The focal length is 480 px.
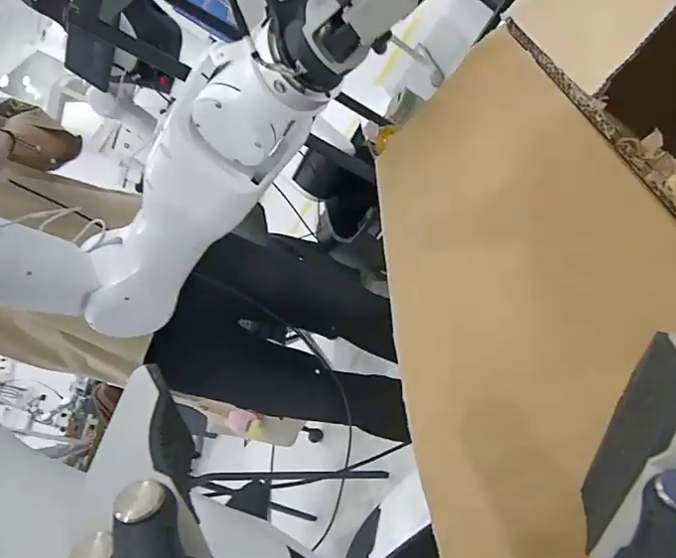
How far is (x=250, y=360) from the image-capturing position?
96.8 cm

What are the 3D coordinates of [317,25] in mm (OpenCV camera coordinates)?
(-19, -179, 364)

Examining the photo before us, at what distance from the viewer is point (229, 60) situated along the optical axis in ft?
1.490

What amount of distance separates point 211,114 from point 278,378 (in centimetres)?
62.9

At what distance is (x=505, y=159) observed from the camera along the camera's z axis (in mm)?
235

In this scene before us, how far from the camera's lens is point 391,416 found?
1085 millimetres

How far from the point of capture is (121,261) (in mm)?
603

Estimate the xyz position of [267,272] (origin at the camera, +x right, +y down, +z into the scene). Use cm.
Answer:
(-14.9, 0.4, 97.8)

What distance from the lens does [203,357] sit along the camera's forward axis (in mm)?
934

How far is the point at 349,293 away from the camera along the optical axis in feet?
3.453

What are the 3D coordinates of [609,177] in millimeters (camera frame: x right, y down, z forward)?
(105, -39, 178)

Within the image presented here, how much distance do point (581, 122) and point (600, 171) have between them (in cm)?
3.3

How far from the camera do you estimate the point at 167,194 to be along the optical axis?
53.2cm

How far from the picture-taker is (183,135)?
1.620ft
